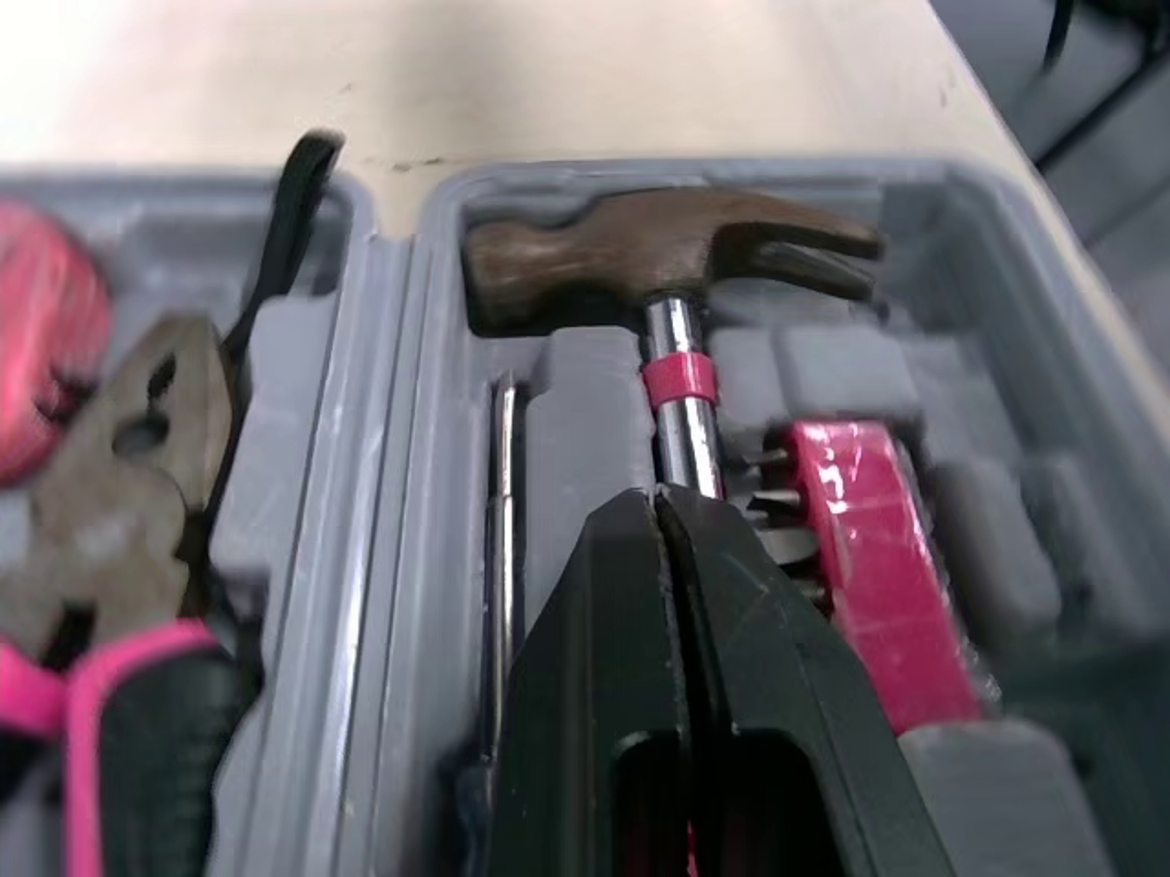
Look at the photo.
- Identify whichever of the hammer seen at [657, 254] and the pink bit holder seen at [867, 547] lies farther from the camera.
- the hammer
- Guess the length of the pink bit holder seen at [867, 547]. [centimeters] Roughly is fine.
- 4 centimeters
